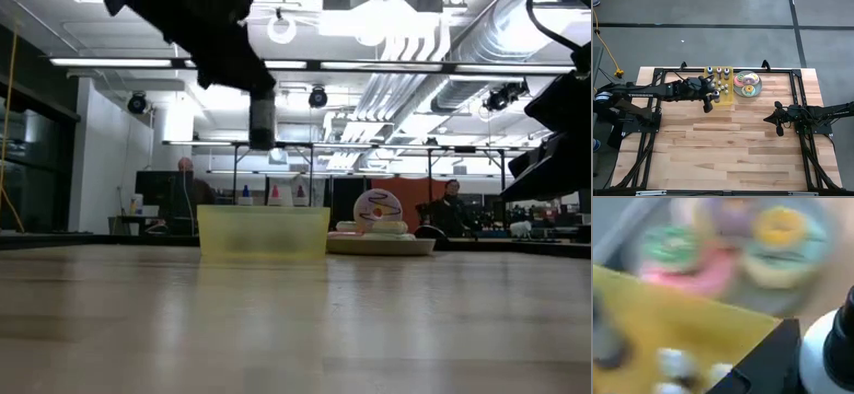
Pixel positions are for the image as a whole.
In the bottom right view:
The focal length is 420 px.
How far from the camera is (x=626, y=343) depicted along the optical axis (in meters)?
0.376

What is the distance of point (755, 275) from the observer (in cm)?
37.8

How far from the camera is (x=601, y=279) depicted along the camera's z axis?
1.214 feet

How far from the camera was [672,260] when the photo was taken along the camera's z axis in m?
0.373

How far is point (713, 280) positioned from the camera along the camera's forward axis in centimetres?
37.5

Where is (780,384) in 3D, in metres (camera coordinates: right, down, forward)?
(0.010, 0.015, 0.071)

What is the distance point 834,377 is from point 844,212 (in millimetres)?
380

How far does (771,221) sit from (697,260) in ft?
0.242

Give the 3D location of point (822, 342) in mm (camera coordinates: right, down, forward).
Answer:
(21, 10, 87)

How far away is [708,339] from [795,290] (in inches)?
3.43

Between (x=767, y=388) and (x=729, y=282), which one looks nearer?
(x=767, y=388)

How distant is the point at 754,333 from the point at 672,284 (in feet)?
0.309

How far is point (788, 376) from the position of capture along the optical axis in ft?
0.246

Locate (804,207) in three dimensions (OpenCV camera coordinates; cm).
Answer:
(8.4, -9.2, 42.5)

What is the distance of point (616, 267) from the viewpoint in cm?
43.6

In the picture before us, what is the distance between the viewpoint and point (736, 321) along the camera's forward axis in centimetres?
32.1

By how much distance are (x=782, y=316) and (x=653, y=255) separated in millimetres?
124

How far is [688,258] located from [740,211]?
6.1 cm

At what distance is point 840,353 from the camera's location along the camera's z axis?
78mm
